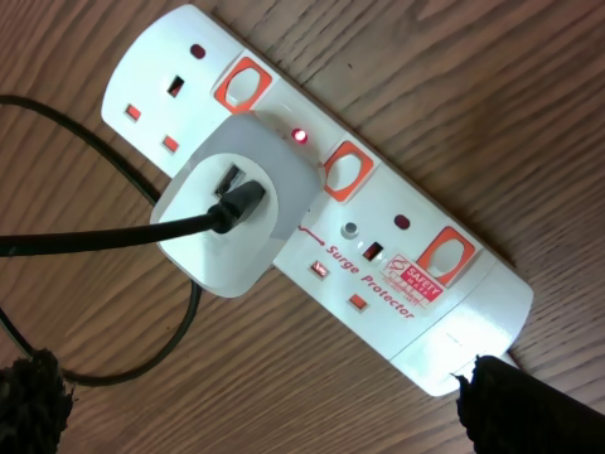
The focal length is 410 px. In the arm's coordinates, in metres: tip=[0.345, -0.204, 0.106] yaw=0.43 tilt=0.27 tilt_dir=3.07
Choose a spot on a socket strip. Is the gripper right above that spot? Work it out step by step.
Socket strip: pixel (380, 254)
Where the gripper would land: (322, 247)
Gap right in the picture ≈ 0.024 m
Gap up in the picture ≈ 0.000 m
Picture right, in the arm's axes = (cos(yaw), sin(yaw)) = (cos(0.43), sin(0.43)) = (0.909, 0.417)
Picture up, in the arm's axes = (-sin(yaw), cos(yaw)) = (-0.417, 0.909)
Move = gap right × picture right + gap up × picture up = 0.024 × (0.909, 0.417) + 0.000 × (-0.417, 0.909) = (0.022, 0.010) m
Goal = tip + move = (0.345, -0.204) + (0.022, 0.010) = (0.367, -0.194) m
Distance to move = √(0.022² + 0.010²) = 0.024 m
Lined up (within 0.02 m)? 0.024 ≥ 0.02, so no
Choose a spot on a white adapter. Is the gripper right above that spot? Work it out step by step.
White adapter: pixel (242, 155)
Where the gripper would land: (322, 247)
Gap right in the picture ≈ -0.025 m
Gap up in the picture ≈ 0.043 m
Picture right, in the arm's axes = (cos(yaw), sin(yaw)) = (cos(0.43), sin(0.43)) = (0.909, 0.417)
Picture up, in the arm's axes = (-sin(yaw), cos(yaw)) = (-0.417, 0.909)
Move = gap right × picture right + gap up × picture up = -0.025 × (0.909, 0.417) + 0.043 × (-0.417, 0.909) = (-0.041, 0.029) m
Goal = tip + move = (0.345, -0.204) + (-0.041, 0.029) = (0.304, -0.175) m
Distance to move = √((-0.041)² + 0.029²) = 0.050 m
Lined up (within 0.02 m)? 0.050 ≥ 0.02, so no
